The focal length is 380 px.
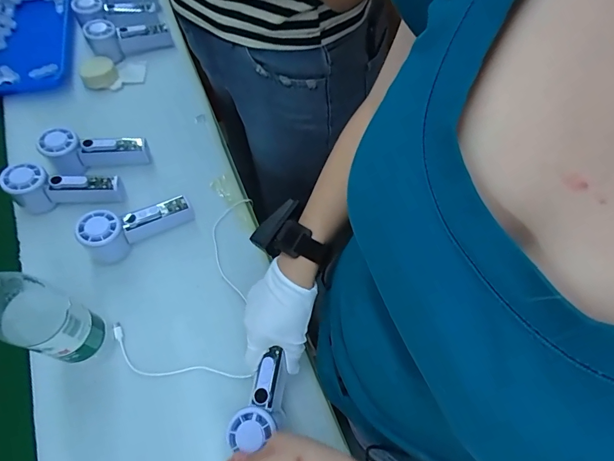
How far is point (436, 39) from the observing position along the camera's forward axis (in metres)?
0.181

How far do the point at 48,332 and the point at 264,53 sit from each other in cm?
39.0

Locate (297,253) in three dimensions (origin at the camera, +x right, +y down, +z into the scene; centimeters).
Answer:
(-1.0, 2.5, 39.9)

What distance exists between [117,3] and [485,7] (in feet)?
2.873

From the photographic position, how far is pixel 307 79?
48.9 cm

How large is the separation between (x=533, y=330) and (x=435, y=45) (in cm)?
13.2

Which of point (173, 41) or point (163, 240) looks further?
point (173, 41)

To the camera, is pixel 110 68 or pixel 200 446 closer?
pixel 200 446

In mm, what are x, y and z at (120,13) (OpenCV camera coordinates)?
(-376, -435, 791)

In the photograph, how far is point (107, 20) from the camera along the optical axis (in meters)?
0.755

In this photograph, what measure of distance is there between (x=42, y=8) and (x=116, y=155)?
0.506m

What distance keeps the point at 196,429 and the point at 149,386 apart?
0.258 ft

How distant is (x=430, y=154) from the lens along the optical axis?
6.72 inches

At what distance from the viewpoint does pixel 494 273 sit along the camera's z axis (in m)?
0.145

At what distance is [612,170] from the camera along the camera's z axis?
13.1cm

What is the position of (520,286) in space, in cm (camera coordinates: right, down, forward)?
(7.7, 2.0, 13.6)

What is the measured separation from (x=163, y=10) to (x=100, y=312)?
683 millimetres

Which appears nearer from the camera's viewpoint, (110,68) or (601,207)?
(601,207)

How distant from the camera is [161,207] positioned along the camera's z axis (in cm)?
55.6

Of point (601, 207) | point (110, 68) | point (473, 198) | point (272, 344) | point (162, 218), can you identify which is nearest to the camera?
point (601, 207)

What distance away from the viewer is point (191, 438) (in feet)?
1.443

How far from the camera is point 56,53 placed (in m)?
0.829

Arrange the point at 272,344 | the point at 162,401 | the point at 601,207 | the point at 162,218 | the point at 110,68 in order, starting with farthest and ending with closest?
the point at 110,68, the point at 162,218, the point at 162,401, the point at 272,344, the point at 601,207
